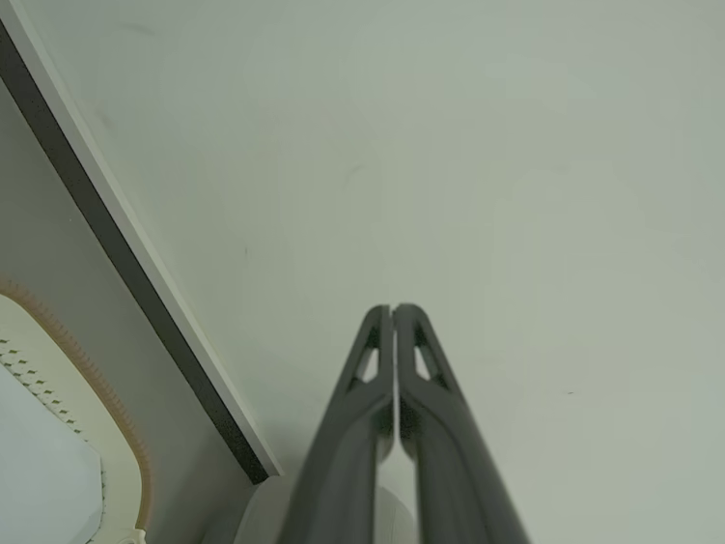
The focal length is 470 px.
Input: Are the camera and point (89, 9) separated by more than 0.2 m? Yes or no?
Output: yes
Input: Say the depth of point (338, 338).
Output: ~0.706 m
Input: camera to point (81, 533) longer than camera to point (323, 291)? Yes or no?
Output: no
Input: In this picture, how far from the camera is point (376, 198)?
Output: ~0.586 m
Input: Need depth of point (536, 338) from the camera.
Output: ~0.657 m
Input: Distance of point (149, 100) from the lens?
Output: ~0.564 m
Input: How far is point (376, 198) to point (149, 100)?
Output: ~0.290 m
